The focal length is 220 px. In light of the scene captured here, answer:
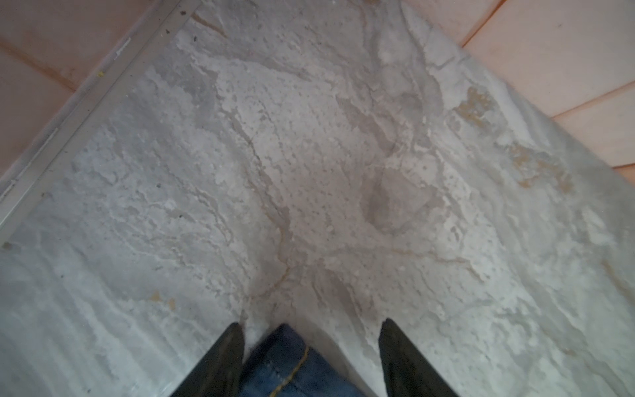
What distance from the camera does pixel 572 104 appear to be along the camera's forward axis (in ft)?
0.39

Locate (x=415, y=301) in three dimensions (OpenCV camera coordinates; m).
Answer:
(0.049, 0.042, 0.105)

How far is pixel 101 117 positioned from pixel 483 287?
0.20m

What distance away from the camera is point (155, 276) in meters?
0.10

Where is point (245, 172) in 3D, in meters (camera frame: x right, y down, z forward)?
(-0.031, -0.014, 0.104)

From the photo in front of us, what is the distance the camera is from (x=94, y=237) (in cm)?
9.8

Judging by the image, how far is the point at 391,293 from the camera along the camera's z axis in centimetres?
10.4

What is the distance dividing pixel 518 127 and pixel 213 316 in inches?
6.82

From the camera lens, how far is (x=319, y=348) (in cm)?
10.0

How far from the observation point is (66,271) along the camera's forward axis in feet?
0.32

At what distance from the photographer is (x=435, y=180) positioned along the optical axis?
0.360ft

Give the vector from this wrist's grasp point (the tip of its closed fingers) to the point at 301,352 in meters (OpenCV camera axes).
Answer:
(-0.003, 0.010, 0.004)

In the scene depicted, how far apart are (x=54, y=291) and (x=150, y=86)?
94 millimetres

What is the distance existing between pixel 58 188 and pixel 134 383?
8.7cm

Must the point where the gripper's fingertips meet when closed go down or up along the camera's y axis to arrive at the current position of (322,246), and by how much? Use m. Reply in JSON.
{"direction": "up", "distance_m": 0.033}

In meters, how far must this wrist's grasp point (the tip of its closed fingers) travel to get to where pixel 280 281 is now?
0.02

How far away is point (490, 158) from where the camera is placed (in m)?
0.11

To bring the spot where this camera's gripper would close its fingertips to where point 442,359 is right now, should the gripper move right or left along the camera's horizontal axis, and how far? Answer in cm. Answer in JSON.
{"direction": "right", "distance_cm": 6.3}

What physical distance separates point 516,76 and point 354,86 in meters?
0.09

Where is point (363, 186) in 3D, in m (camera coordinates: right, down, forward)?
(0.025, -0.008, 0.107)

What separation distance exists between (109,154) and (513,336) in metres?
0.21

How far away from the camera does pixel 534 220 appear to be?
0.367 ft
